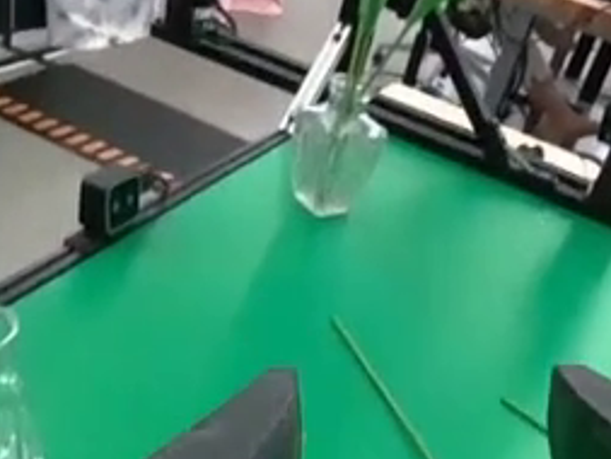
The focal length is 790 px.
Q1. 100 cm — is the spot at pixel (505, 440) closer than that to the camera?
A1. Yes

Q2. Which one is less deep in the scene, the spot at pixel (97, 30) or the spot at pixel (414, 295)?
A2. The closer one is the spot at pixel (414, 295).

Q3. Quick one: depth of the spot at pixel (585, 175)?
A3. Depth: 99.6 cm.

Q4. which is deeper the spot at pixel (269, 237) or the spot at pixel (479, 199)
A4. the spot at pixel (479, 199)

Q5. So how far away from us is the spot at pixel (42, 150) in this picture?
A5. Somewhere near 239.8 cm.

